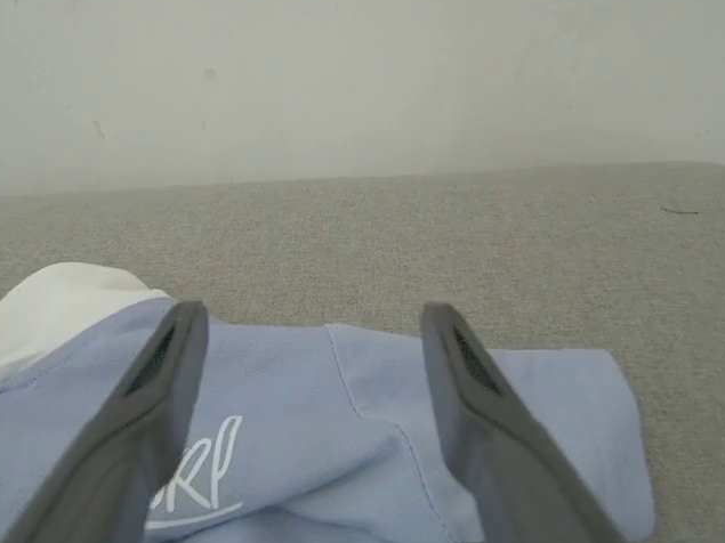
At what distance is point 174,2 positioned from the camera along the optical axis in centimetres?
45.7

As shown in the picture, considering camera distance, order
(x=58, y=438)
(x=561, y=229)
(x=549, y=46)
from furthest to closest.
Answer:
(x=549, y=46) > (x=561, y=229) > (x=58, y=438)

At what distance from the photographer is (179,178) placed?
22.74 inches

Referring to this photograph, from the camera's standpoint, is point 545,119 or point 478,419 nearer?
point 478,419

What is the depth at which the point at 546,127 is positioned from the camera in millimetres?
536

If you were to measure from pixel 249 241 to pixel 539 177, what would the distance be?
0.212 metres

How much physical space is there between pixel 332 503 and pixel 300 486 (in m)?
0.013

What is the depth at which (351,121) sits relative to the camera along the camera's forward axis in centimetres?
53.3

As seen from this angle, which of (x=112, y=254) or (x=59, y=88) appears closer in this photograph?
(x=112, y=254)

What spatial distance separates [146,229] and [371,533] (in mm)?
251

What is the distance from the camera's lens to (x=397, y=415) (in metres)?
0.211

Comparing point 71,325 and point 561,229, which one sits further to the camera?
point 561,229

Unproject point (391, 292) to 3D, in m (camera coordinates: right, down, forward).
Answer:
(0.014, 0.011, 0.298)

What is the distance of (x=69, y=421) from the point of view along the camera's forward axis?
0.216 metres

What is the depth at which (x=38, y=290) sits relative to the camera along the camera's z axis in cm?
25.6

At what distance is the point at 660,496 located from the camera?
0.702 feet

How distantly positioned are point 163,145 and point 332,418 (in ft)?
1.413

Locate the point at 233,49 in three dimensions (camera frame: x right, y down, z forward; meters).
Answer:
(-0.115, -0.198, 0.485)

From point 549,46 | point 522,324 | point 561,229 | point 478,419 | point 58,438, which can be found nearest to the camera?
point 478,419

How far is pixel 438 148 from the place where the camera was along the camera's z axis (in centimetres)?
55.4

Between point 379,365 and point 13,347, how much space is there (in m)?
0.162

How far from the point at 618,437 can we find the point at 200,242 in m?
0.247

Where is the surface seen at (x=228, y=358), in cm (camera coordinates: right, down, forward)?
(-5.6, 3.6, 23.2)
